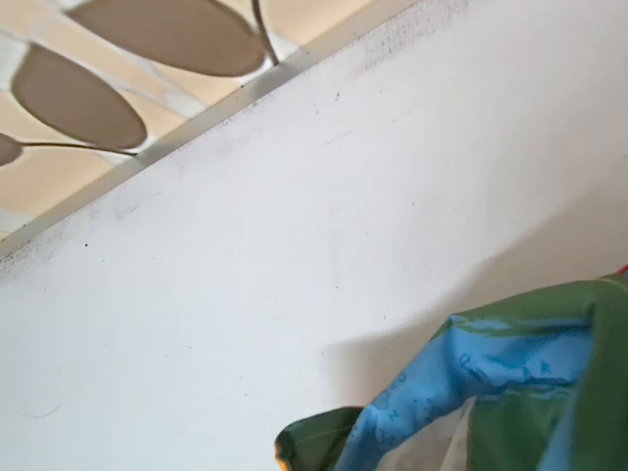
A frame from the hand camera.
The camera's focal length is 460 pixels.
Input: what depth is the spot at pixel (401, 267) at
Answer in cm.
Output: 22.1
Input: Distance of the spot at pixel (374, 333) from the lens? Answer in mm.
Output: 223
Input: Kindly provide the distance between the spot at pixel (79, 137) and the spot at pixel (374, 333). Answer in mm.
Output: 303
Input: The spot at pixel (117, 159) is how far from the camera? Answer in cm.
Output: 45.0
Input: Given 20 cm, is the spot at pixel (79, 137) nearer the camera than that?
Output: nope
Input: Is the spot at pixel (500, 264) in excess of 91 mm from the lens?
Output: yep
